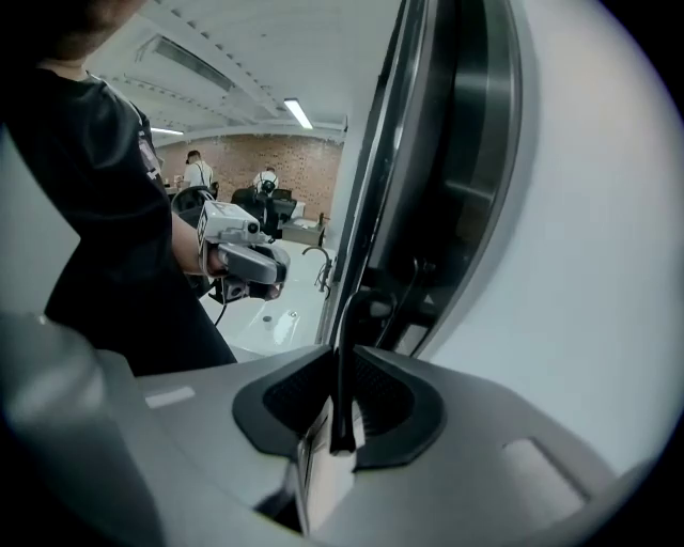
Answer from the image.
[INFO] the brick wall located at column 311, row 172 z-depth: 3.825 meters
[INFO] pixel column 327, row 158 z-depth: 3.667 meters
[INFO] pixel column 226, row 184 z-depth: 3.880 meters
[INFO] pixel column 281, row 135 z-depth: 3.372 meters
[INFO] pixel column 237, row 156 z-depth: 3.561 meters
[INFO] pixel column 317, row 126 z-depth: 3.024 meters
